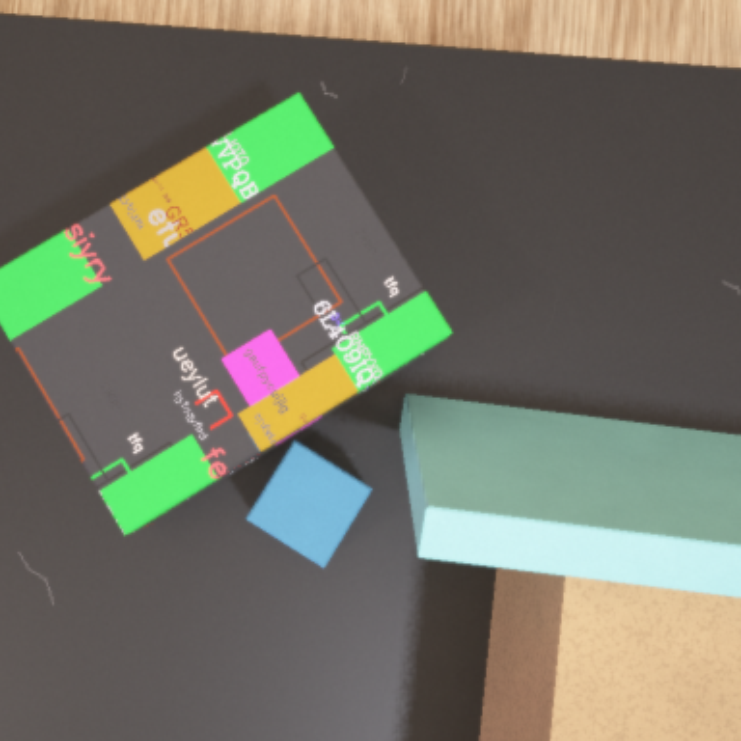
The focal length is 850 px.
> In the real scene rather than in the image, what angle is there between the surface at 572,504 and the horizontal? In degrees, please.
Around 68°
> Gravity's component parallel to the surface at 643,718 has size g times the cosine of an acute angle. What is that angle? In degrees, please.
Around 90°
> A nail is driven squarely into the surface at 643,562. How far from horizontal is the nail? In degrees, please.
Around 68°
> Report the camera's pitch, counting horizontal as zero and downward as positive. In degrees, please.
Around 83°
